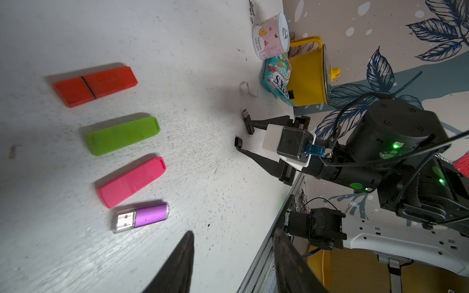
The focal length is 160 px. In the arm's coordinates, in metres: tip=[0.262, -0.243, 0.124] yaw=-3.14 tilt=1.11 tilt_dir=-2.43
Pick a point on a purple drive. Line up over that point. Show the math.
Purple drive: pixel (151, 215)
Where the gripper would land: (141, 212)
Gap right in the picture ≈ 0.009 m
Gap up in the picture ≈ -0.005 m
Picture right, in the arm's axes = (cos(yaw), sin(yaw)) = (cos(-3.14), sin(-3.14)) = (-1.000, -0.002)
Picture up, in the arm's axes = (-sin(yaw), cos(yaw)) = (0.002, -1.000)
Move = gap right × picture right + gap up × picture up = 0.009 × (-1.000, -0.002) + (-0.005) × (0.002, -1.000) = (-0.009, 0.005) m
New position = tip + move = (0.262, -0.243) + (-0.009, 0.005) = (0.253, -0.238) m
Length of the move = √((-0.009)² + 0.005²) = 0.010 m
Lined up to begin with (within 0.02 m)? 0.010 < 0.02, so yes
